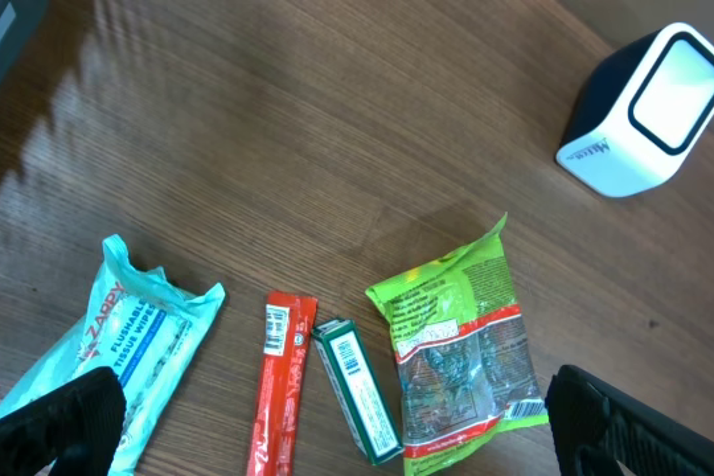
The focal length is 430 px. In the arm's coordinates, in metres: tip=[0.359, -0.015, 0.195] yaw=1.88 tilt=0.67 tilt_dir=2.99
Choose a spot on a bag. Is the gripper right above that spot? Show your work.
Bag: at (447, 304)
Where the gripper would land: (234, 326)
Error right in the image ≈ 0.143 m
Error up in the image ≈ 0.015 m
Image right, in the arm's axes = (cos(yaw), sin(yaw)) = (cos(1.88), sin(1.88)) = (-0.304, 0.953)
Image up, in the arm's axes = (-sin(yaw), cos(yaw)) = (-0.953, -0.304)
Move = error right · image right + error up · image up = 0.143 · (-0.304, 0.953) + 0.015 · (-0.953, -0.304) = (-0.058, 0.132) m
Target = tip + move = (0.359, -0.015) + (-0.058, 0.132) = (0.301, 0.117) m
Length of the move = √((-0.058)² + 0.132²) = 0.144 m
Lined up (within 0.02 m)? 0.144 ≥ 0.02, so no
